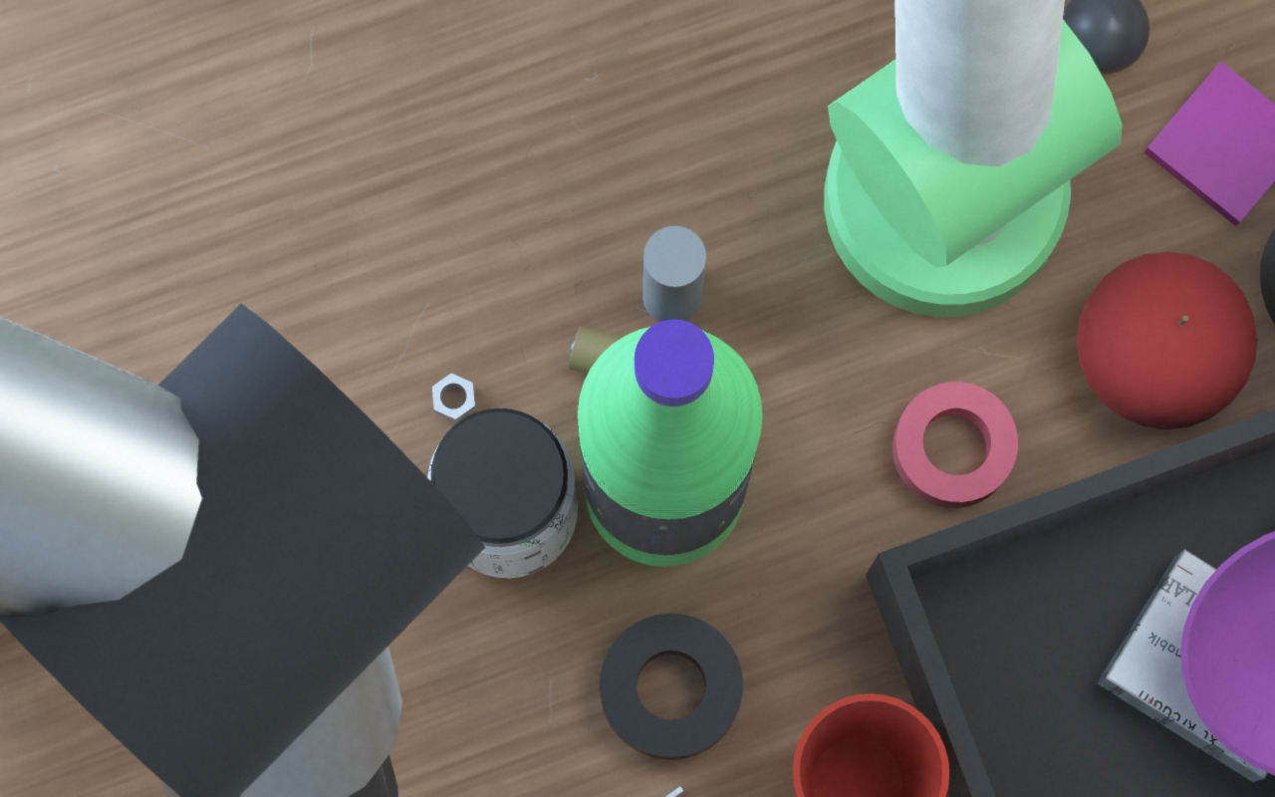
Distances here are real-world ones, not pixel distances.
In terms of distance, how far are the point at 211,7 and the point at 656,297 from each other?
27.1 centimetres

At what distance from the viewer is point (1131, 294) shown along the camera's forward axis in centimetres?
135.3

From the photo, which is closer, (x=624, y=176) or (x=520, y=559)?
(x=520, y=559)

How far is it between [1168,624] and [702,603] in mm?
215

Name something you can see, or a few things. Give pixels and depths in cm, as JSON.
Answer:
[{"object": "cylinder", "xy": [673, 274], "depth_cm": 134.2}, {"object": "jar", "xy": [508, 489], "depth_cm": 129.9}]

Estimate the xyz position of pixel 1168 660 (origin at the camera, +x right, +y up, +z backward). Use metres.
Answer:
(0.243, -0.119, -1.360)

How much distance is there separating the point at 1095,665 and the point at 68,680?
714 millimetres

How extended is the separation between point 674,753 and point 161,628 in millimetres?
612

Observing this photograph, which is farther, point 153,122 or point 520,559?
point 153,122

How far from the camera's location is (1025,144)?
4.113 ft

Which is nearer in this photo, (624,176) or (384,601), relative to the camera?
(384,601)

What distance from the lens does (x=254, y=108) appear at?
144.0cm

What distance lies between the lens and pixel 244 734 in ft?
2.605

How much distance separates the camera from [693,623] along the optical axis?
1374mm

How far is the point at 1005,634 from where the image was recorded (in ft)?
4.560

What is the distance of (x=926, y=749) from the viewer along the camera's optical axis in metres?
1.316

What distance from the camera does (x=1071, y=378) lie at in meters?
1.416

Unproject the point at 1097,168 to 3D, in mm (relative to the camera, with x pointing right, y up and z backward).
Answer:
(222, 111, -1435)
